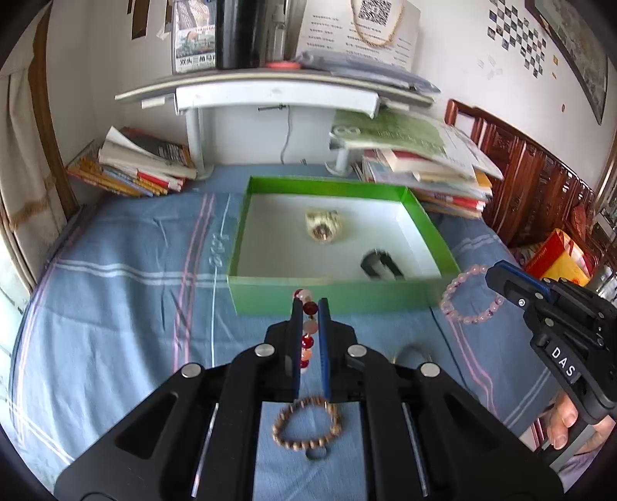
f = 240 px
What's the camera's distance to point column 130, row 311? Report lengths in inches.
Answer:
Somewhere near 9.2 in.
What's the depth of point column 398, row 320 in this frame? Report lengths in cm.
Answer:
Its depth is about 28.2 cm.
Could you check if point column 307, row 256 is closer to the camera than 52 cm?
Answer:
yes
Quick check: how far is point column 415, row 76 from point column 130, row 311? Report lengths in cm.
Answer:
Around 54.1 cm, point to point.
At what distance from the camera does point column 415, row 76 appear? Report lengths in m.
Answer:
I'd estimate 0.282 m.
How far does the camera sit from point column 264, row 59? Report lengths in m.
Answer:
Close to 0.274 m.
